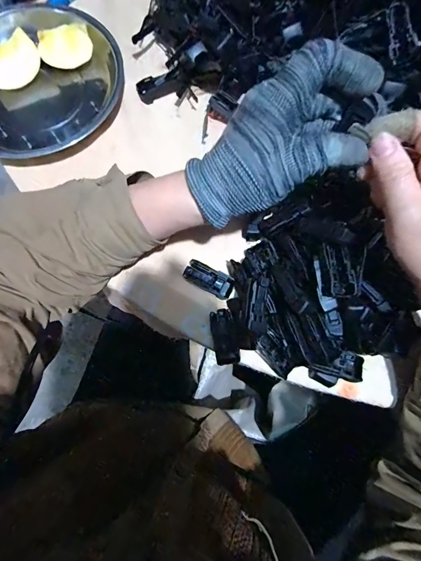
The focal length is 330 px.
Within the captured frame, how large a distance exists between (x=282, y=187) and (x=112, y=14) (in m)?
0.357

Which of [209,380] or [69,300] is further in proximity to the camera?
[209,380]

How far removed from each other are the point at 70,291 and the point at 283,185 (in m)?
0.187

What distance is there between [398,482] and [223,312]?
0.202 metres

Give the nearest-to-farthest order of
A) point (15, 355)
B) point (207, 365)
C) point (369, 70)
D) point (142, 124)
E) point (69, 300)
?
1. point (369, 70)
2. point (15, 355)
3. point (69, 300)
4. point (142, 124)
5. point (207, 365)

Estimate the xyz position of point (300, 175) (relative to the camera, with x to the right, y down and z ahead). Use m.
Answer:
(0.057, -0.067, 0.209)

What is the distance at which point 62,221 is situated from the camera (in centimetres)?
24.5

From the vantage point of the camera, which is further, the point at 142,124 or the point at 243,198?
the point at 142,124

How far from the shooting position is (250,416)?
0.544 m

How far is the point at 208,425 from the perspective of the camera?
18.19 inches

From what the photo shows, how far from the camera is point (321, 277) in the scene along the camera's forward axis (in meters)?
0.254

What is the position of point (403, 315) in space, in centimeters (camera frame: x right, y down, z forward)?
(15.8, 2.9, 27.0)

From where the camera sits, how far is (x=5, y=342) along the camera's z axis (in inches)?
9.42

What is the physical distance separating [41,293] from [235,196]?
0.542ft

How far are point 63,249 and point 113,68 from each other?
8.76 inches

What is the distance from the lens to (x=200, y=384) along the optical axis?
54.2cm

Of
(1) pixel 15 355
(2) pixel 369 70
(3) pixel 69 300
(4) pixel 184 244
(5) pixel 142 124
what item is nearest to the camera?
(2) pixel 369 70

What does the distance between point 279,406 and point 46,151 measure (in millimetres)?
495

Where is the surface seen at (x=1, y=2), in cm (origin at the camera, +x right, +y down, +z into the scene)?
(-23.0, -30.7, 36.3)

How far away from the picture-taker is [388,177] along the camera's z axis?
0.657 ft

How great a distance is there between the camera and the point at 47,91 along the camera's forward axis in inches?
15.18

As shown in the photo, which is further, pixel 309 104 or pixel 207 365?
pixel 207 365

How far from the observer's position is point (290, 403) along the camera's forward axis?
55.6 centimetres
